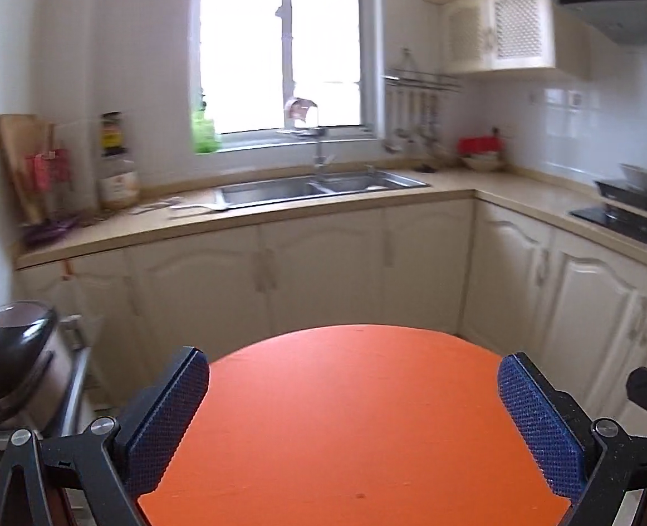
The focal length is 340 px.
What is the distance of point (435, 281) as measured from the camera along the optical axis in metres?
1.620

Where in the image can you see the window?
(280, 25)

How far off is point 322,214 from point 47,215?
1210mm

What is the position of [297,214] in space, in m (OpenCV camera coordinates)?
(-0.095, -0.172, 1.250)

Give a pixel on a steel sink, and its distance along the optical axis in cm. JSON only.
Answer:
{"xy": [317, 185], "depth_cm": 146.0}

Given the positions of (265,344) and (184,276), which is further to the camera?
(184,276)

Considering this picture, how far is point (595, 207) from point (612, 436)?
1510 mm

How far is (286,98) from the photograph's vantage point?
1734 mm

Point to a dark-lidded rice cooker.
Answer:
(5,365)

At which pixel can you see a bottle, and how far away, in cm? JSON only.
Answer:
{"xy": [116, 165], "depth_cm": 134.9}

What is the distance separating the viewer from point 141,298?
1.139 m

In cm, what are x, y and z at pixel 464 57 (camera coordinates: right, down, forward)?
(77.3, -114.7, 163.3)

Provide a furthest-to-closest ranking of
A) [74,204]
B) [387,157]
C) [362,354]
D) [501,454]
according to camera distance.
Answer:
[387,157], [74,204], [362,354], [501,454]

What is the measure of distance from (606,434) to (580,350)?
4.551 ft

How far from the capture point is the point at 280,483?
0.327 m

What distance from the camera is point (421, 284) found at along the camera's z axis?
5.236 ft

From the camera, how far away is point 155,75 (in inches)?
53.30

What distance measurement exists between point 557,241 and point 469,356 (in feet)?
3.012

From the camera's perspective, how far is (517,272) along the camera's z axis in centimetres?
133.7

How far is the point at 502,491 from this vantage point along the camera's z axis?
28.7 cm

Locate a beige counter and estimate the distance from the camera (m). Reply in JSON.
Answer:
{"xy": [250, 218], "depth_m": 1.194}

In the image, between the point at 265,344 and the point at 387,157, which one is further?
the point at 387,157

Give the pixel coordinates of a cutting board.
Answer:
[19,159]
